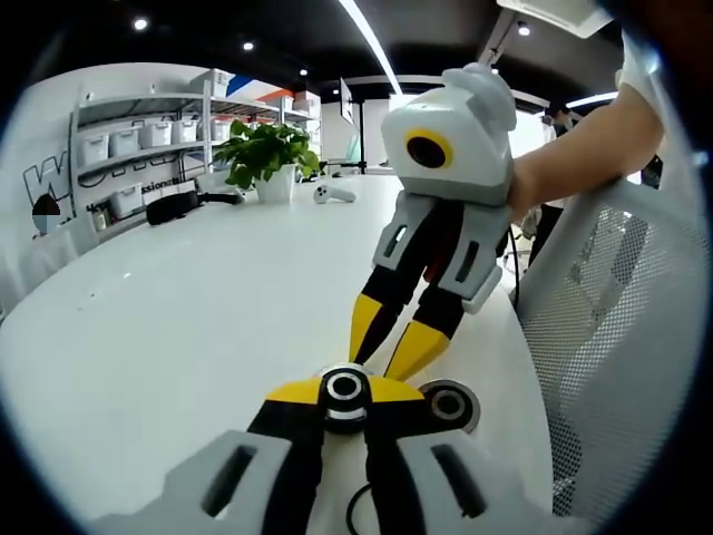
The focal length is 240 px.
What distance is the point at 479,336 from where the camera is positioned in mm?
179

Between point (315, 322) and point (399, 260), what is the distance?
3.81 inches

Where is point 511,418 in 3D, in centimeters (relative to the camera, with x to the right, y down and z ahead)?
(10.4, 9.6, 10.3)

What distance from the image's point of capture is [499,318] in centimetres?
19.7

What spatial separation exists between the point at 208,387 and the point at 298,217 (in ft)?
1.50

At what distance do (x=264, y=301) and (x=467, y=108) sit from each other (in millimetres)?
236

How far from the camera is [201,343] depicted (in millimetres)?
168

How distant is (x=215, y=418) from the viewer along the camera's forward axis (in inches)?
4.30

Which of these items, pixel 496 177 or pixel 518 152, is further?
pixel 518 152

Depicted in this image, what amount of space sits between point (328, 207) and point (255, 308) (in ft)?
1.51

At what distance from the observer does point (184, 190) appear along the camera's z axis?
6.500 ft

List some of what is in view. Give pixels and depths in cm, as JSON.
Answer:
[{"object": "small metal wheel", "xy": [345, 387], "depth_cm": 12.2}, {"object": "white table", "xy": [167, 313], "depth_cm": 20.1}]

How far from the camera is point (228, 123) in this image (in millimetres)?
2100

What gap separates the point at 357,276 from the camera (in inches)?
10.88

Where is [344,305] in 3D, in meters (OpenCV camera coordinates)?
(-0.007, 0.034, 0.225)

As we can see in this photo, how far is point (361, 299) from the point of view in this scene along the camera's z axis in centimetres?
15.4

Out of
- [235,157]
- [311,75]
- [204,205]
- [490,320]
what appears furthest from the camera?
[311,75]

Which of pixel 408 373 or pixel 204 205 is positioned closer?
pixel 408 373
